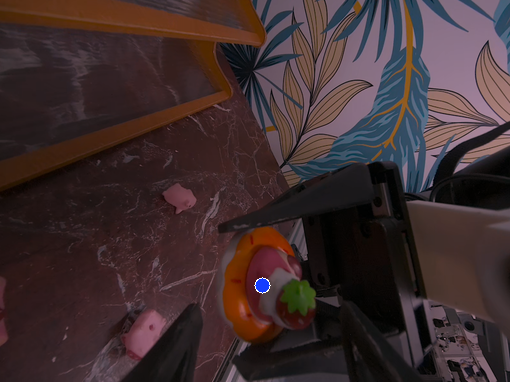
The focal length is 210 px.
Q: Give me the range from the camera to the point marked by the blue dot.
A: ~0.093 m.
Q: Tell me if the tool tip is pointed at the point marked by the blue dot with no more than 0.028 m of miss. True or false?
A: True.
